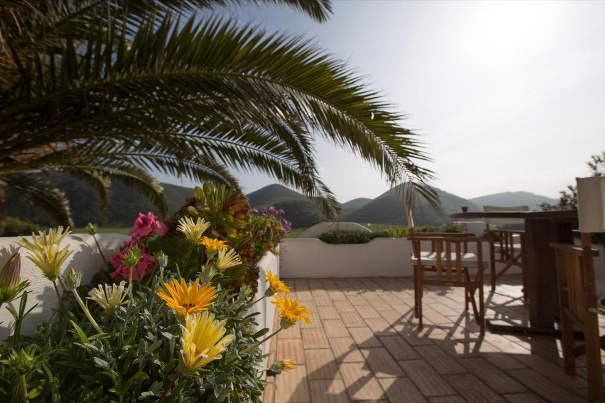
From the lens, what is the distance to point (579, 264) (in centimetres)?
149

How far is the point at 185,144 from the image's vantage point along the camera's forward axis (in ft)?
7.63

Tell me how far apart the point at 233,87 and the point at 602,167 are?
687 cm

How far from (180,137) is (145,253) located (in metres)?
1.90

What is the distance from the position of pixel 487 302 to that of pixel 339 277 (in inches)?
82.1

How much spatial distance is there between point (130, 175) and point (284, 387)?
11.0 ft

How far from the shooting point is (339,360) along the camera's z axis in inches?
79.3

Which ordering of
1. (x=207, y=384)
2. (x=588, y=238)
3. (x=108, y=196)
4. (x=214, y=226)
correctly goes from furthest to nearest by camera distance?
(x=108, y=196) > (x=588, y=238) > (x=214, y=226) > (x=207, y=384)

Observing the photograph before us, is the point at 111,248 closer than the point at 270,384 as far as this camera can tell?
Yes

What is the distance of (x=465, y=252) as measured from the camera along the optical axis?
2.68m

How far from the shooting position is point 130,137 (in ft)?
6.86

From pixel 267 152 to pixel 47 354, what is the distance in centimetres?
308

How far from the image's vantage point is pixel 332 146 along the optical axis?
7.21ft

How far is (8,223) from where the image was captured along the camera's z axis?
4.56 metres

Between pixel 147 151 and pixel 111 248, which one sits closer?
pixel 111 248

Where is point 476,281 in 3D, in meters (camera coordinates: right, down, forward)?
(1.37, 0.63, 2.38)

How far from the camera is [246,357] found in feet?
1.95

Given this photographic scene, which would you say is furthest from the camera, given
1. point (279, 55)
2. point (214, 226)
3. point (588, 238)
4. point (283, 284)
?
point (279, 55)

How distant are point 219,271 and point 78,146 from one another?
2.24 meters

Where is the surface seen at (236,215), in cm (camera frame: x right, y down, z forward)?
(-22, 5, 103)

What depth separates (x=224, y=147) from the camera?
9.82ft

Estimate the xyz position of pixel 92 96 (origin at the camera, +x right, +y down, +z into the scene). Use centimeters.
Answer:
(-120, -60, 173)

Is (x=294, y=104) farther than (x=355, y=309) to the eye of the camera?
No
